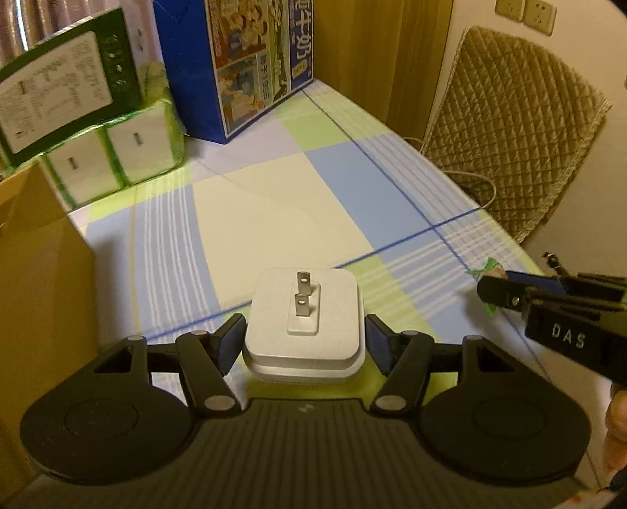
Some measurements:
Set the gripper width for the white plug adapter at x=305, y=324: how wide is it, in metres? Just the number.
0.055
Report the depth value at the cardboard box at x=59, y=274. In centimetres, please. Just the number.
16.9
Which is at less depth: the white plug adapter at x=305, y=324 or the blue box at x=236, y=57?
white plug adapter
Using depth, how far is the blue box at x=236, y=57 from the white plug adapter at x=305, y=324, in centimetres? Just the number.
34.8
